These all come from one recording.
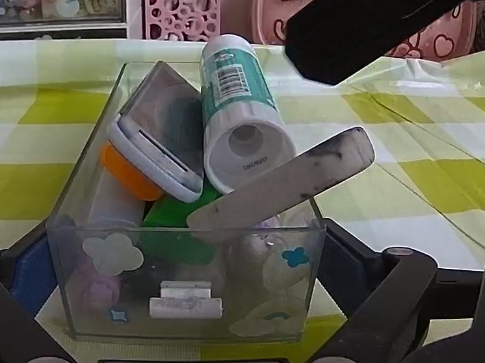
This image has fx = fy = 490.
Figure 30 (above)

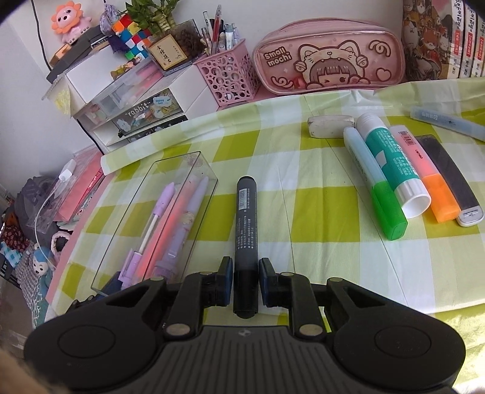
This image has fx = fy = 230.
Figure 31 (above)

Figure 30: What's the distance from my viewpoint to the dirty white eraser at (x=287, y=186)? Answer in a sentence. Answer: The image puts the dirty white eraser at (x=287, y=186) at a depth of 11.3 cm.
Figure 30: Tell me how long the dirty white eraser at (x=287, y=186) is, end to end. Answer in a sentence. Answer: The maximum extent of the dirty white eraser at (x=287, y=186) is roughly 4.8 cm.
